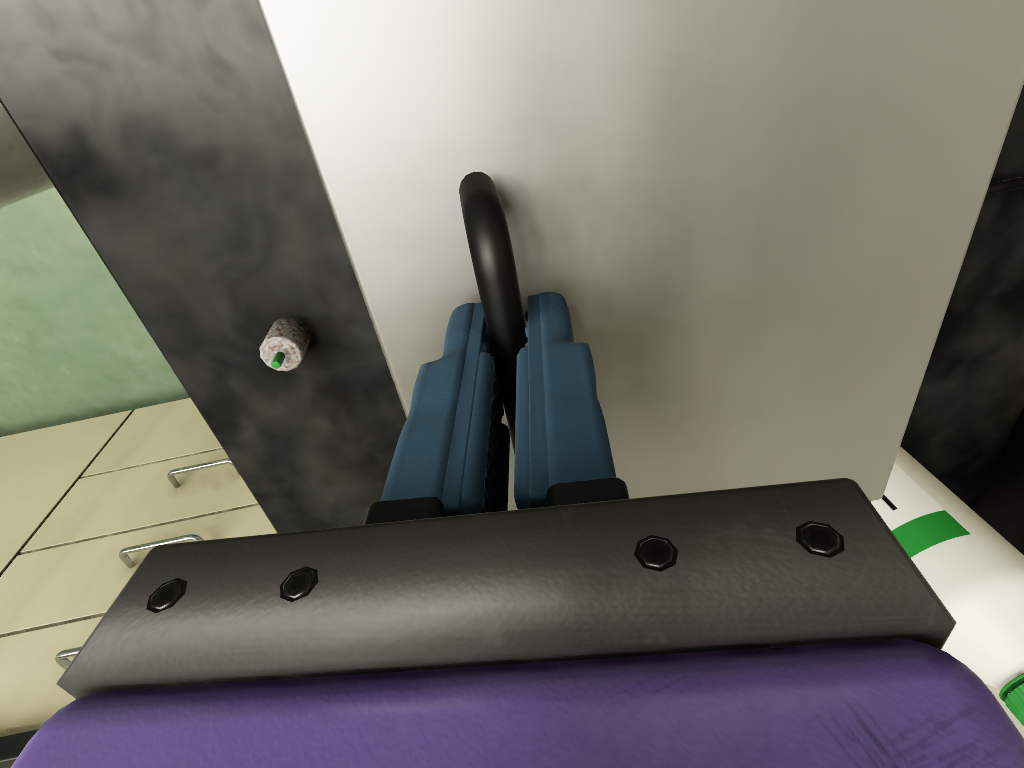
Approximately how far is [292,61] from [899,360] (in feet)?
0.717

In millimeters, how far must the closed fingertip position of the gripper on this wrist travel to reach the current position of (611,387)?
49

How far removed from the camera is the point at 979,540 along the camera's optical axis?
327mm

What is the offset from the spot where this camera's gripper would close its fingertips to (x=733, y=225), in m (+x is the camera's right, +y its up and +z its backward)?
(0.066, 0.035, -0.004)

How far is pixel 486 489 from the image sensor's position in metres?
0.106

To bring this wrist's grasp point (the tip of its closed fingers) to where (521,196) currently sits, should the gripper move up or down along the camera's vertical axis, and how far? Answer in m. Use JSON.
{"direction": "up", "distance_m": 0.039}

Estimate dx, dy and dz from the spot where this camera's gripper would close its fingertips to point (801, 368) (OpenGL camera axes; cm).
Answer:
(10.5, -0.7, -3.8)

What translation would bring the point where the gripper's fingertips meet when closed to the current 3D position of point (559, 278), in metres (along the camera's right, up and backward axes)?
(0.014, 0.019, -0.007)

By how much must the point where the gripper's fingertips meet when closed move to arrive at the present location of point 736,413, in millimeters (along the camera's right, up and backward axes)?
(85, -24, -46)

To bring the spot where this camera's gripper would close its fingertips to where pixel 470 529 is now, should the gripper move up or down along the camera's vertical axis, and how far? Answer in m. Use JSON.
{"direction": "down", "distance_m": 0.031}

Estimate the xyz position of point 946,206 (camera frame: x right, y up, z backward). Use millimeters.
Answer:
(135, 55, -162)

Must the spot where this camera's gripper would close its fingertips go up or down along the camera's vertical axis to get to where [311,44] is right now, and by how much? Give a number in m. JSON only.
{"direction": "up", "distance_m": 0.065}

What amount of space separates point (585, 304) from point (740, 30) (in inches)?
3.13

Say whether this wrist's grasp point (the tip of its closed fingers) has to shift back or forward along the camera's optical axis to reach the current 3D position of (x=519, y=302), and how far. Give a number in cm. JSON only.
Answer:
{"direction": "back", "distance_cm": 2.6}

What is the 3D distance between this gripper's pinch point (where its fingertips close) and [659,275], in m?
0.051

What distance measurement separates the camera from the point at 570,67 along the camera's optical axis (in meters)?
0.129

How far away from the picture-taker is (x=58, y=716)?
55 millimetres

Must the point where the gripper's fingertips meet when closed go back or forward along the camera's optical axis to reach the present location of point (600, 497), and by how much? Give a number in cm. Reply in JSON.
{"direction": "back", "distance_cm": 7.5}

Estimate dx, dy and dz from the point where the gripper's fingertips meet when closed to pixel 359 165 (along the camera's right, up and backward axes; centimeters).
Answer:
(-4.0, 4.4, 1.7)

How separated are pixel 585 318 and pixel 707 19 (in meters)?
0.083
